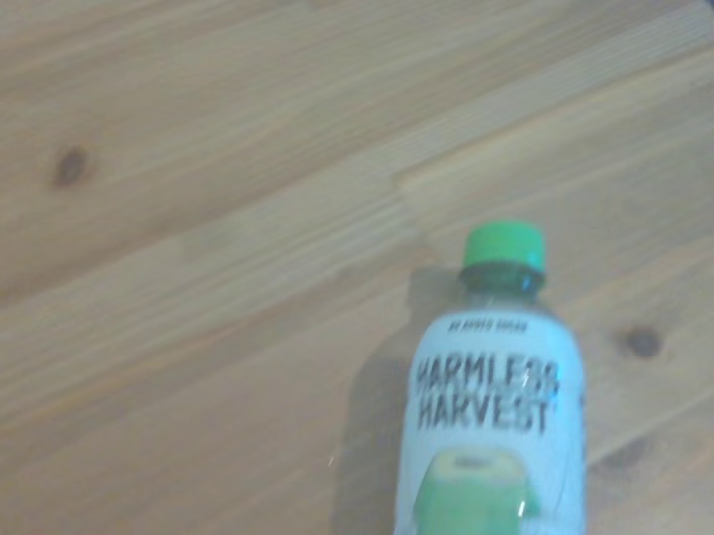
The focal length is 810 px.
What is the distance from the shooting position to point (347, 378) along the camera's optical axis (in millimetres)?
336

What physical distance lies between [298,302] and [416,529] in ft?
0.388

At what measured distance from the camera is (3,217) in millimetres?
359

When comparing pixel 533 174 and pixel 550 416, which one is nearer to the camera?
pixel 550 416

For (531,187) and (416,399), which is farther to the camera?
(531,187)

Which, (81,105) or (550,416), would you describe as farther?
(81,105)

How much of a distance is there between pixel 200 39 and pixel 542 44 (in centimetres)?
17.0

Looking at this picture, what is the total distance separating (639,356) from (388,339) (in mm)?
106

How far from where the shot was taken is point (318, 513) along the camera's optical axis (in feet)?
1.032

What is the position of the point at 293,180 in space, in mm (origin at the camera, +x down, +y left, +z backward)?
(-40, 29, -373)

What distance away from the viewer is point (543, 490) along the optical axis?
26.0 cm

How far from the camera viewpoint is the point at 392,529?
31.4cm

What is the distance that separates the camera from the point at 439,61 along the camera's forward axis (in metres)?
0.404

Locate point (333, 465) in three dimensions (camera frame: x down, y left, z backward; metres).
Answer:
(0.078, 0.009, -0.322)

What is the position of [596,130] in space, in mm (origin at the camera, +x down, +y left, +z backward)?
(-66, -115, -389)

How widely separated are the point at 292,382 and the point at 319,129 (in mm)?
124

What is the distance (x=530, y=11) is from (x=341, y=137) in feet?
0.410

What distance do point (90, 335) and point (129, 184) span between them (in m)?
0.072

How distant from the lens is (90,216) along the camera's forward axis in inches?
14.21

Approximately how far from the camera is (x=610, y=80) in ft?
1.318

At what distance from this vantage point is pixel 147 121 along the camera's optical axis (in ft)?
1.253
